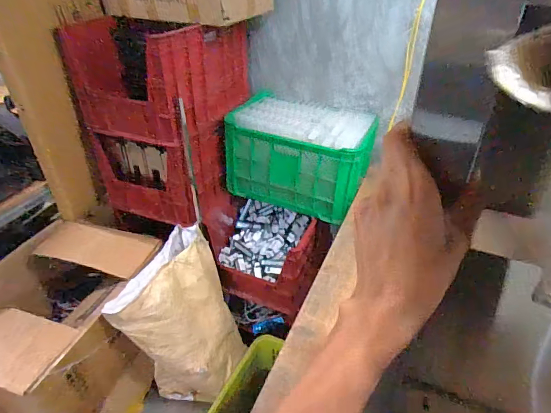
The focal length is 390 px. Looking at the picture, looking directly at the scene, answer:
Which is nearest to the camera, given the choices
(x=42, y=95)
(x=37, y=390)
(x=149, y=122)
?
(x=37, y=390)

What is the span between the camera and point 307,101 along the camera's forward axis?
155.1 centimetres

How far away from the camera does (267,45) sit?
1501 mm

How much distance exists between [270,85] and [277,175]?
0.413 metres

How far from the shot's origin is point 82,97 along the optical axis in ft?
4.330

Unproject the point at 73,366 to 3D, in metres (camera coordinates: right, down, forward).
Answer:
(-0.604, 0.477, 1.161)

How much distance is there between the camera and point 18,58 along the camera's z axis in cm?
111.1

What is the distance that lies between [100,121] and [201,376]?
96.9 cm

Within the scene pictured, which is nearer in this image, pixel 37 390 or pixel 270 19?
pixel 37 390

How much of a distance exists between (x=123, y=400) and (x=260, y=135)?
1.050m

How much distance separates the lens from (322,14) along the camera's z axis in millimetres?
1378

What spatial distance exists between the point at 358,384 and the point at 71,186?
1.400m

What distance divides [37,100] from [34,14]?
9.65 inches

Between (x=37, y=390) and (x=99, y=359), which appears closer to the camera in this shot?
(x=37, y=390)

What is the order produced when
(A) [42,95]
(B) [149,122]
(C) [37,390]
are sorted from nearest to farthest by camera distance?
(C) [37,390] < (A) [42,95] < (B) [149,122]

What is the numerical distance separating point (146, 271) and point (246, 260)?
1.484 ft

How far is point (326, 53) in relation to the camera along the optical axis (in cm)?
144.4

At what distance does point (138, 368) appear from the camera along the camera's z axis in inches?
55.32

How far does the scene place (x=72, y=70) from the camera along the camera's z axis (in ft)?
4.160

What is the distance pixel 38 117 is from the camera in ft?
4.033

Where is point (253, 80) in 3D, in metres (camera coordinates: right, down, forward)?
(-0.090, -0.513, 1.575)

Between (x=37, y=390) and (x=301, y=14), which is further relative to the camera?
(x=301, y=14)

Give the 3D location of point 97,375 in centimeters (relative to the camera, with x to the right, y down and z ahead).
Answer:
(-57.5, 54.5, 125.4)
